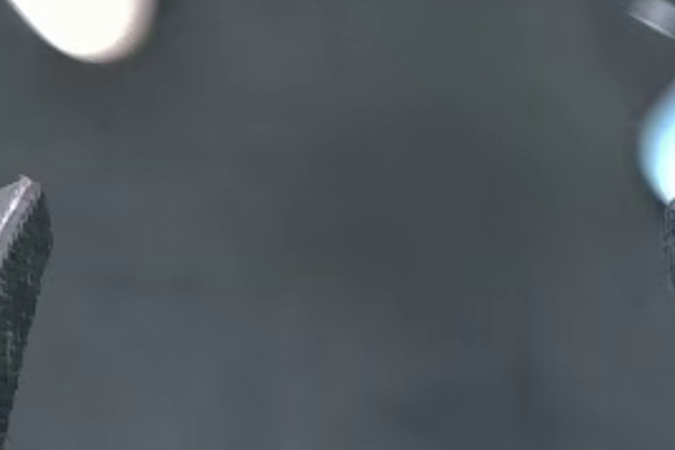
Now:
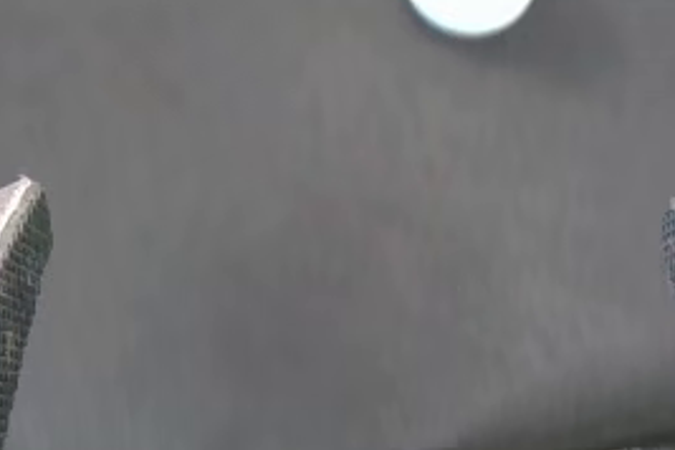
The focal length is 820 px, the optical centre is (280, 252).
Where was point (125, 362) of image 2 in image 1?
out of view
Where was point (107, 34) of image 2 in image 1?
[329, 178]
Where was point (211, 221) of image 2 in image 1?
[416, 411]
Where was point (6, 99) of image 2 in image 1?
[227, 244]
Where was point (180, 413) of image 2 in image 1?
out of view
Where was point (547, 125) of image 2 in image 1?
out of view
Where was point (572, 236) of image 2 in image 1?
out of view
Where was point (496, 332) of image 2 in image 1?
out of view
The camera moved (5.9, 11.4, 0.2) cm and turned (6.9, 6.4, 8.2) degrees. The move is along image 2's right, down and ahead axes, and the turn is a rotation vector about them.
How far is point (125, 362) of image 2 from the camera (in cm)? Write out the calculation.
Match in image 1: out of view, so can't triangulate
Estimated depth ≈ 30.4 cm
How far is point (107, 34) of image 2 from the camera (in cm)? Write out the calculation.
Match in image 1: (329, 178)
Lens distortion: small
Without the rotation = (329, 178) rotated by (-6.9, -6.4, -8.2) degrees = (234, 277)
Shift in y = 277 - 34 = 243 px
Pixels from centre = 277 - 252 = 25 px
Depth = (focal length * move down - pixels from centre * move ahead) / shift = (820 * 11.4 - 25 * 0.2) / 243 = (9348 - 5) / 243 = 9343 / 243 = 38.4 cm
